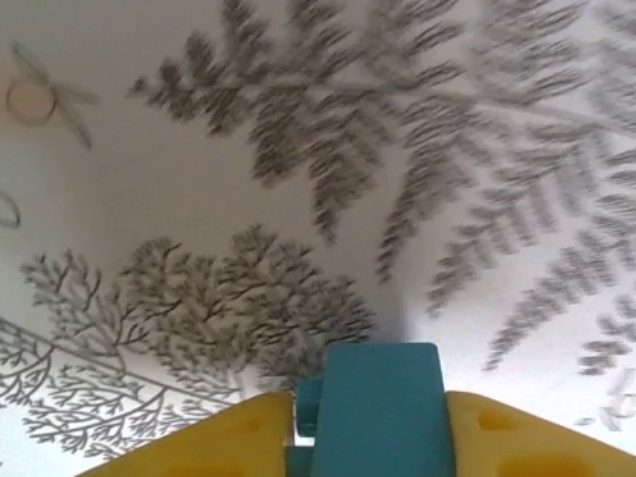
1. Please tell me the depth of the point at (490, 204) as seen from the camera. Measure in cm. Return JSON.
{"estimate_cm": 10.6}
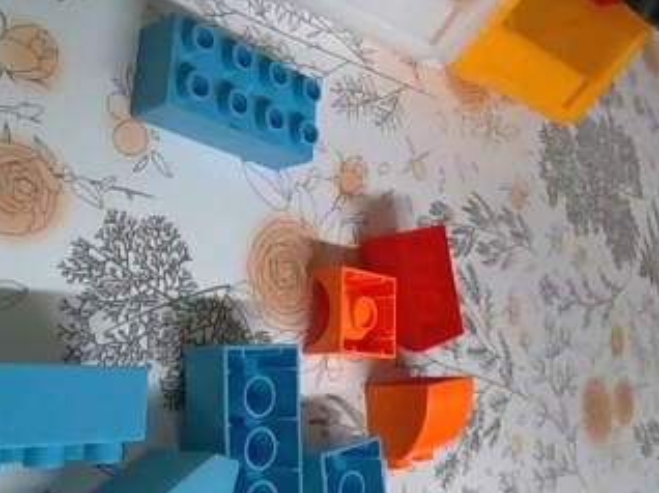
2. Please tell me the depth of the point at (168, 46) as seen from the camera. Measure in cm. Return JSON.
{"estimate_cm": 25.1}
